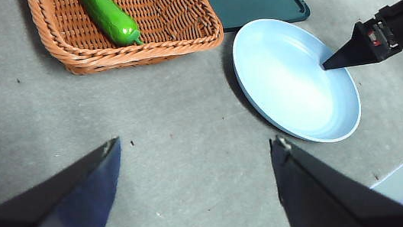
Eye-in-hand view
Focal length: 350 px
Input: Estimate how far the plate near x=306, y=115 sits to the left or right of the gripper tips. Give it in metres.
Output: right 0.146
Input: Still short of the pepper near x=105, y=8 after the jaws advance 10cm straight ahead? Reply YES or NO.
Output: YES.
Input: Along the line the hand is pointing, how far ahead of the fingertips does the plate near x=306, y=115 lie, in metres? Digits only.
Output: 0.302
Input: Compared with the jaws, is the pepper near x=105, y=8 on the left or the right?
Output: left
